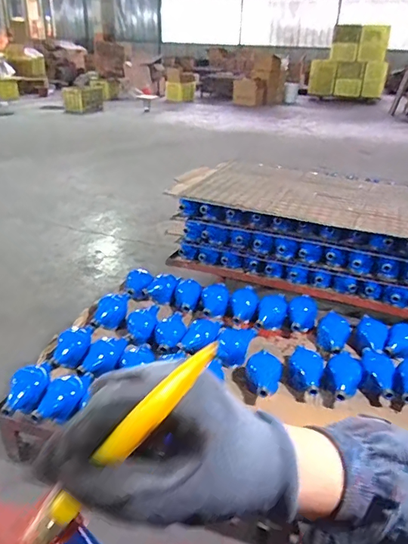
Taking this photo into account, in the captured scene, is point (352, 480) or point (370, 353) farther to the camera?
point (370, 353)

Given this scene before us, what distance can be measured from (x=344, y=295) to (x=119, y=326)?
2.809ft

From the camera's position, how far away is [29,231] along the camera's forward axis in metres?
2.56

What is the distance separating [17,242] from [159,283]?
3.982 feet

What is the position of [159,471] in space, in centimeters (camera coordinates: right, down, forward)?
(-2.1, 9.2, 20.1)

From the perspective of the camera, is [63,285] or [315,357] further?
[63,285]

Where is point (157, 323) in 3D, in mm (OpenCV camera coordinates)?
(-138, 152, 1294)

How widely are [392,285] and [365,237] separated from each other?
210 millimetres

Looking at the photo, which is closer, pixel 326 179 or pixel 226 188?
pixel 226 188

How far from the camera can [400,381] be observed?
1.12 m

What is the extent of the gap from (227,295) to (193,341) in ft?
0.82

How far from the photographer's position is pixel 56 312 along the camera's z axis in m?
1.56

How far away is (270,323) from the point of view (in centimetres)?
139.4

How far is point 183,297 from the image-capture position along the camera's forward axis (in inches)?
57.85

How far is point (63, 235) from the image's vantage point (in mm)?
2543

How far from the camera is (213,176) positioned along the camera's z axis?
6.597ft

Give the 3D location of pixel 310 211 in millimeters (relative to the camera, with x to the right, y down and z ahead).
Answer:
(388, -222, 1591)

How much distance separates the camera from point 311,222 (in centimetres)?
152.9

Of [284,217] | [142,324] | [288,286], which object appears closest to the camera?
[142,324]

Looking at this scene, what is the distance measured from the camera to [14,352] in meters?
1.43

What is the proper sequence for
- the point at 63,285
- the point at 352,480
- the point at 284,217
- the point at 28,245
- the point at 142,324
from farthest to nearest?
the point at 28,245 → the point at 63,285 → the point at 284,217 → the point at 142,324 → the point at 352,480

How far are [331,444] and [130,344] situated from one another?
40.37 inches

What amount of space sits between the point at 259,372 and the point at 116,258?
1.38 metres
